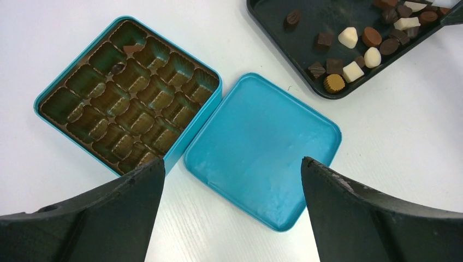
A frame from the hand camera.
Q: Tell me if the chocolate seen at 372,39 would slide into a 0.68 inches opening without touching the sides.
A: no
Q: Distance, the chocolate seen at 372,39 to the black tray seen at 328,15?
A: ~3.4 inches
